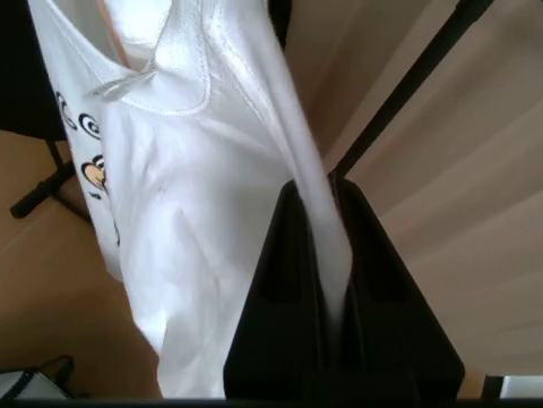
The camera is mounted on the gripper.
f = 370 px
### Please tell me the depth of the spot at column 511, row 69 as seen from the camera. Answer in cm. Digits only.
56.1

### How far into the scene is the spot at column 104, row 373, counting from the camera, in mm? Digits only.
1047

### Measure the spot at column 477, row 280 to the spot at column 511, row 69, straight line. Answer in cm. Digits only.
64.6

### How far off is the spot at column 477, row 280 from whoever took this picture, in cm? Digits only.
99.7

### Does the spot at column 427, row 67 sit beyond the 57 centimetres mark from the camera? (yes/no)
no

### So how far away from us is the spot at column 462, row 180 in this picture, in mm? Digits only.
783

